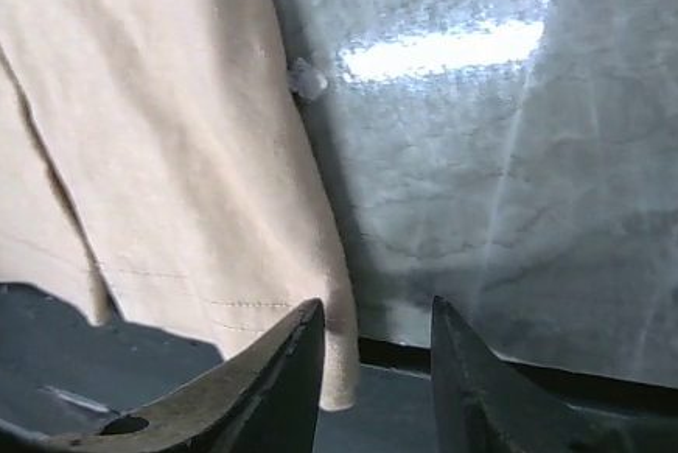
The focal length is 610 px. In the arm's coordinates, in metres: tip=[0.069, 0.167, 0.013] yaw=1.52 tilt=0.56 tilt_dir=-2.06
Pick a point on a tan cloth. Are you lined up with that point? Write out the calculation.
Tan cloth: at (125, 14)
Spot straight below the gripper: (394, 295)
Gap right in the picture ~ -0.073 m
Gap up in the picture ~ 0.059 m
Picture right, in the arm's axes = (cos(yaw), sin(yaw)) = (cos(1.52), sin(1.52)) = (0.051, 0.999)
Picture up, in the arm's axes = (-sin(yaw), cos(yaw)) = (-0.999, 0.051)
Move = gap right * picture right + gap up * picture up = -0.073 * (0.051, 0.999) + 0.059 * (-0.999, 0.051) = (-0.063, -0.070) m
Target = tip + move = (0.069, 0.167) + (-0.063, -0.070) = (0.006, 0.097) m
Distance to move = sqrt((-0.063)**2 + (-0.070)**2) = 0.094 m
Lined up (within 0.02 m)? 0.094 >= 0.02, so no
